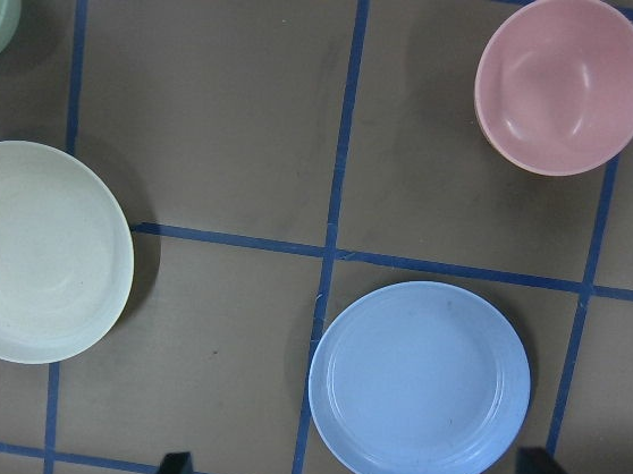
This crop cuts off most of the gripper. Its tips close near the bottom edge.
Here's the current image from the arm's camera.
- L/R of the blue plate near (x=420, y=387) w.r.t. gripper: right
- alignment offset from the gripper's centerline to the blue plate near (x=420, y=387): right 0.090 m, down 0.090 m
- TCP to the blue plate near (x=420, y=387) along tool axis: 0.335 m
